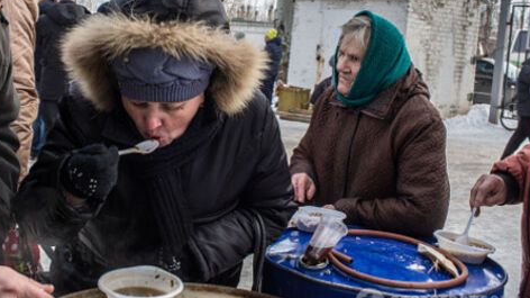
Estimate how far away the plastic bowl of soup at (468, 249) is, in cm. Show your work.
Endpoints: (434, 234), (493, 253)
True size ≈ 23.2 cm
Size in pixels = √((493 - 434)² + (253 - 234)²) = 62 px
Focal length ≈ 570 px
Distance from the camera = focal length · true size / size in pixels = 570 · 23.2 / 62 = 213.3 cm
